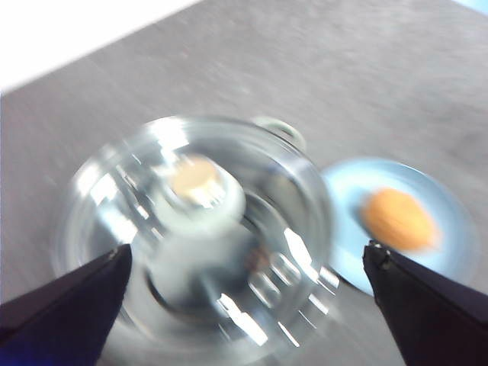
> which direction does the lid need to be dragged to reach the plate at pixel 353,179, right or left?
right
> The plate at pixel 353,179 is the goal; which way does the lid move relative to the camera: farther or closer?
farther
